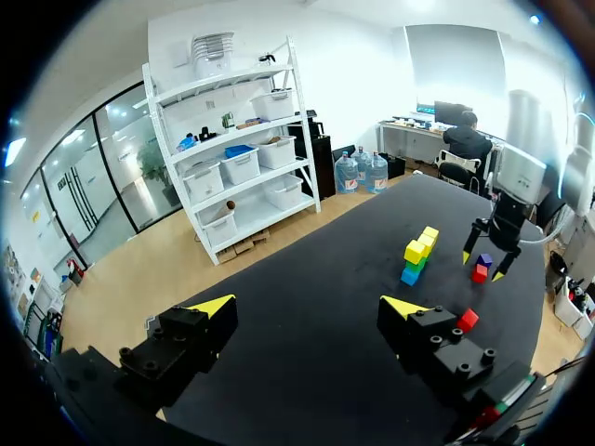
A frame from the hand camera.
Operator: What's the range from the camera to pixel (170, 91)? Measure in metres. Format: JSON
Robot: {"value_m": 0.831}
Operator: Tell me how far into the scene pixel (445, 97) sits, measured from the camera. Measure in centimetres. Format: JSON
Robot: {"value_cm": 192.8}
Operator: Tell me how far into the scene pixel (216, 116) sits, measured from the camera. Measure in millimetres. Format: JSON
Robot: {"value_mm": 1431}
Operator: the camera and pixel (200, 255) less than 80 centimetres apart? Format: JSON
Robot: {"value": false}
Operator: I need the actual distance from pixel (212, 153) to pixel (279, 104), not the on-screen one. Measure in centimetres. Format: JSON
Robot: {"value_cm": 72.5}
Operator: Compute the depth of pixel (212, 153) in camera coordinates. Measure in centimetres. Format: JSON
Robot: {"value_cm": 150.5}
